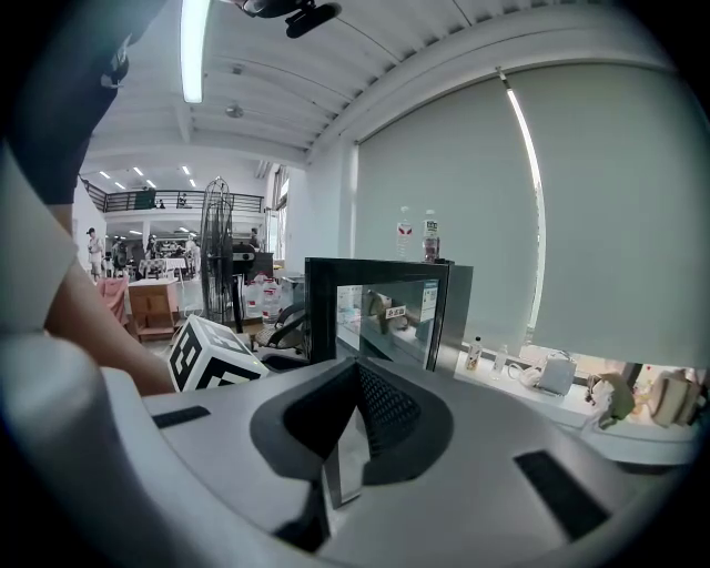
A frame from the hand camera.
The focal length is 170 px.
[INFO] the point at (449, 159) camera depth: 105 centimeters.
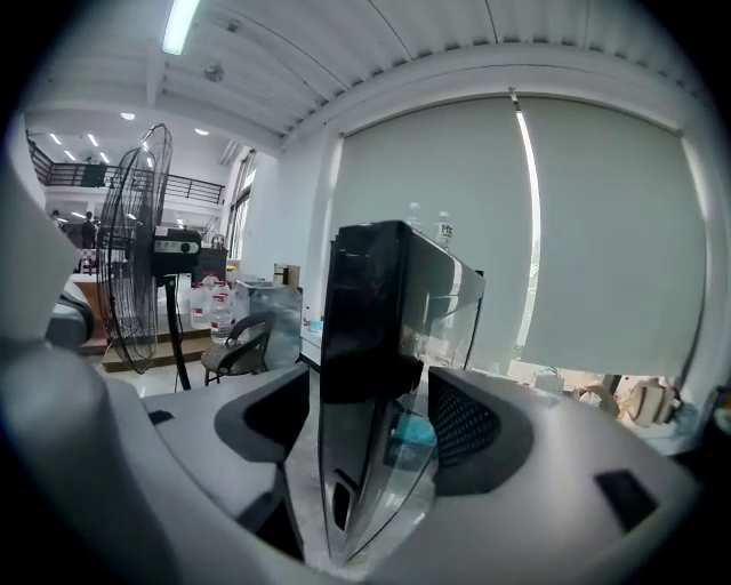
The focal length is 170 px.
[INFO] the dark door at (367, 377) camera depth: 7 centimeters.
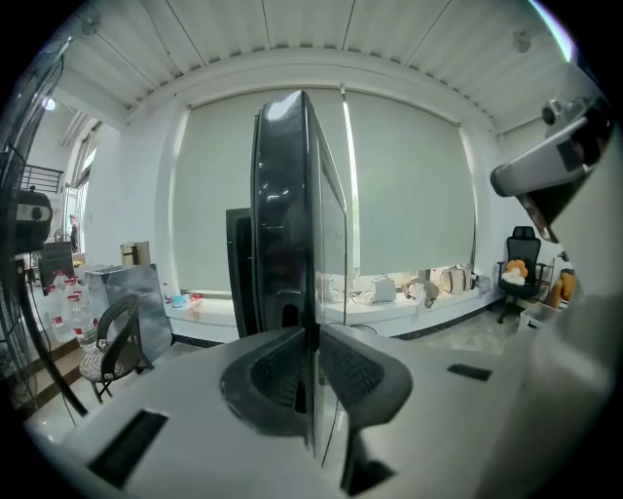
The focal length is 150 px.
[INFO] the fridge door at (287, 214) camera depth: 10 centimeters.
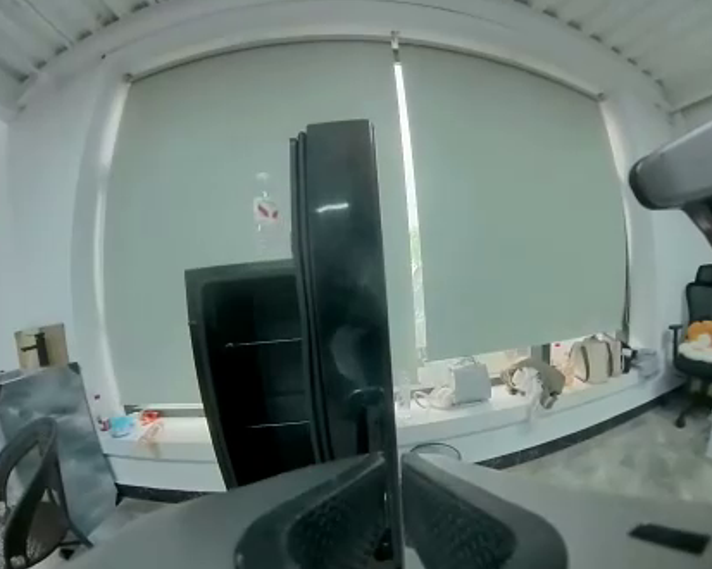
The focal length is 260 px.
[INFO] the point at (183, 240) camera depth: 127 centimeters.
